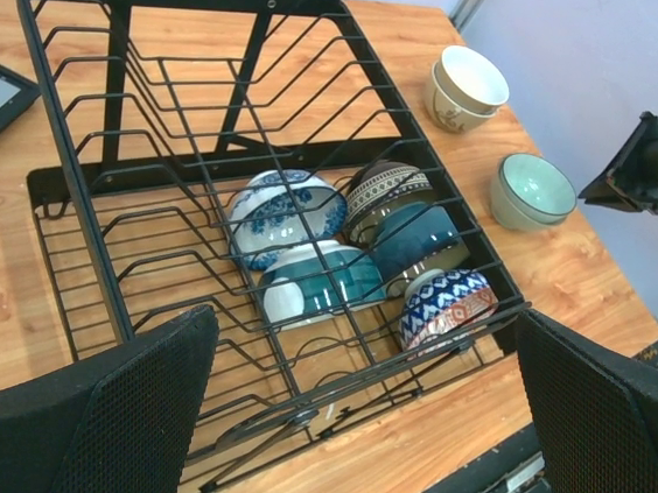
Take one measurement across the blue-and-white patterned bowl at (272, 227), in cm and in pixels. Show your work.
Actual size ~ 10.2 cm
Edge pixels: (233, 236), (332, 188)
Apparent size = sqrt((332 - 233)**2 + (236 - 188)**2) = 110 px
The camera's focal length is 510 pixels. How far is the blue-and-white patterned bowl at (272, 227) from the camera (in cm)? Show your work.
Distance from the camera = focal length * actual size / apparent size = 510 * 10.2 / 110 = 47.3 cm
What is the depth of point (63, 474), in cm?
7.5
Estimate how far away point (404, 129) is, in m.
0.34
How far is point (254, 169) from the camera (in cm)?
53.6
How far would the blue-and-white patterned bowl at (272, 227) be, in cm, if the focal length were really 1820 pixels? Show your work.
Distance from the camera = focal length * actual size / apparent size = 1820 * 10.2 / 110 = 168.8 cm
